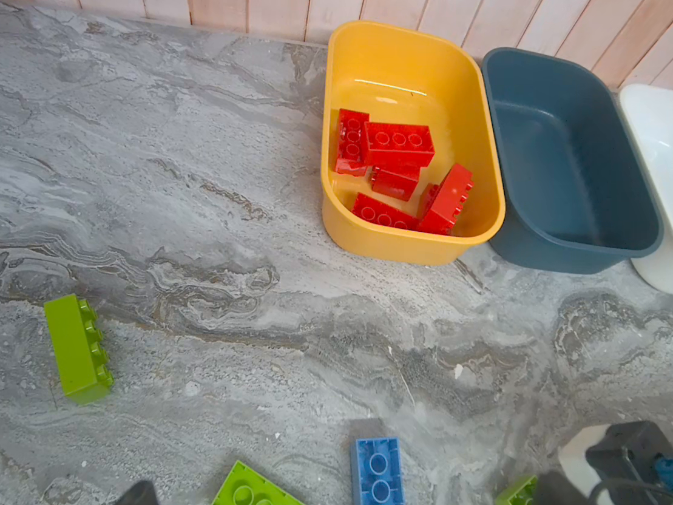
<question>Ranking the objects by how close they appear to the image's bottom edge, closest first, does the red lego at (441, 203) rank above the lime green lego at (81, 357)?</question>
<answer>no</answer>
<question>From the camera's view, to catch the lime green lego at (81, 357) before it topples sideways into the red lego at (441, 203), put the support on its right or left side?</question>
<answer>right</answer>
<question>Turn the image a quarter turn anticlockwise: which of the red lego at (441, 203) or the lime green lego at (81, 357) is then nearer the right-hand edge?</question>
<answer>the lime green lego</answer>
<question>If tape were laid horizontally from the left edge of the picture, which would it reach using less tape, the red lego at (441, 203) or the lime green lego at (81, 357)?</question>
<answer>the lime green lego</answer>
